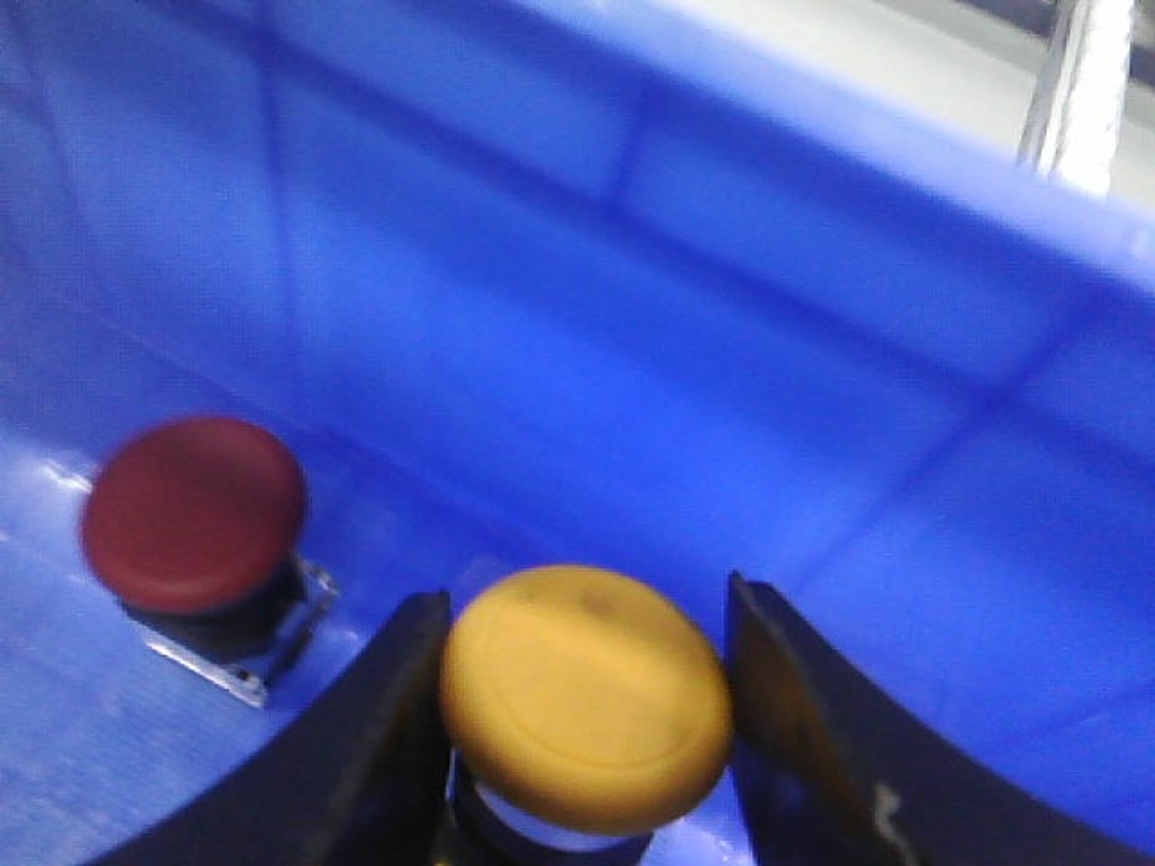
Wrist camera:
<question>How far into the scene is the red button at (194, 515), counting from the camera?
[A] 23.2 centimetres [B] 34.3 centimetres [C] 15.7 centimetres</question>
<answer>[C] 15.7 centimetres</answer>
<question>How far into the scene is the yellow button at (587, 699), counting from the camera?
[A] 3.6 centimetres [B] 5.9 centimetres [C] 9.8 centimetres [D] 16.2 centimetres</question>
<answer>[C] 9.8 centimetres</answer>
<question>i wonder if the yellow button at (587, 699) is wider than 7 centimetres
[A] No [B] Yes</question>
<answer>[A] No</answer>
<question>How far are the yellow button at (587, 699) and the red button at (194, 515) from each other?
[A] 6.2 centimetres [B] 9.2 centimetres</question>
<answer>[B] 9.2 centimetres</answer>
